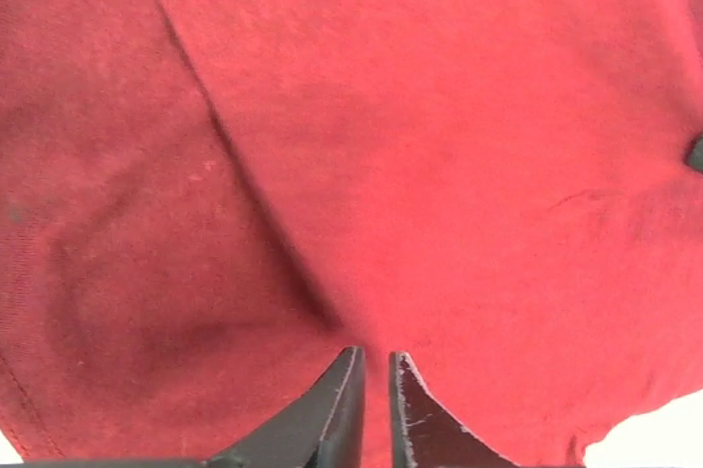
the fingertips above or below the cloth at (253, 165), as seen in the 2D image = Below.
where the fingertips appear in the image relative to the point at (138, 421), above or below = Above.
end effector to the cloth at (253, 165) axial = 5 centimeters.
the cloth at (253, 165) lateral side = Left.
